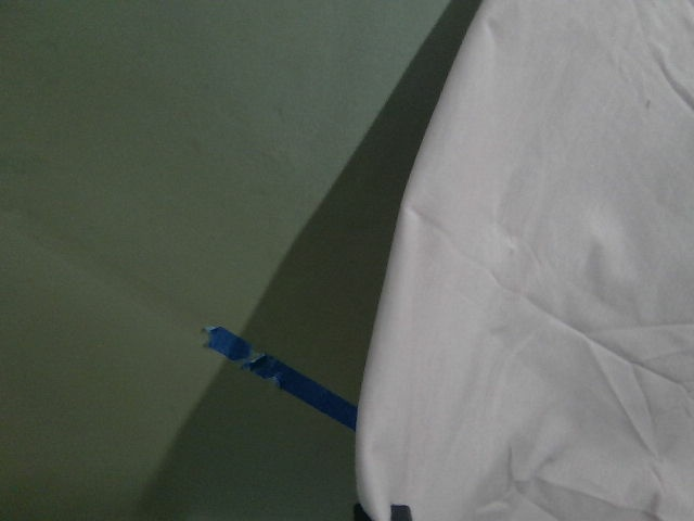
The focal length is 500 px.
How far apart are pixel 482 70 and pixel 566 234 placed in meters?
0.082

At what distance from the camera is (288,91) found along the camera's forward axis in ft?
0.674

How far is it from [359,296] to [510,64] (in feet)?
0.389

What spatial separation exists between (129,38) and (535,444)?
239mm

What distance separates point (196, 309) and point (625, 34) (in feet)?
0.730

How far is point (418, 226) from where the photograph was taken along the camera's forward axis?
0.646ft

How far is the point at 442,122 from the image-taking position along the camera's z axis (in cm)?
21.0

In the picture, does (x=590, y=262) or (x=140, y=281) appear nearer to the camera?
(x=140, y=281)

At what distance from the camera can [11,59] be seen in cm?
18.8

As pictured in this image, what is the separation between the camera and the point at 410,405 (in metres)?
0.172

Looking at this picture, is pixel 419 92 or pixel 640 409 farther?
pixel 640 409

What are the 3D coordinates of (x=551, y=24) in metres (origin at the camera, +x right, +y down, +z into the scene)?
(0.088, -0.103, 0.216)

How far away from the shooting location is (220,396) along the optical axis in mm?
219

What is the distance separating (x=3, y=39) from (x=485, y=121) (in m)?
0.191

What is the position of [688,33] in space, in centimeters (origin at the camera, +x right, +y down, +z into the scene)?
(15.5, -10.5, 22.8)

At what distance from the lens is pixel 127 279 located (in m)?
0.206

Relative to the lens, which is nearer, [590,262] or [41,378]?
[41,378]

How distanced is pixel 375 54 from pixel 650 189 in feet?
0.462

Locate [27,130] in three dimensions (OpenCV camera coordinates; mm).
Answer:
(-123, -51, 192)

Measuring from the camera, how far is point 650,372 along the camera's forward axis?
0.241 m

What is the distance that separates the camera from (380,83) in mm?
211
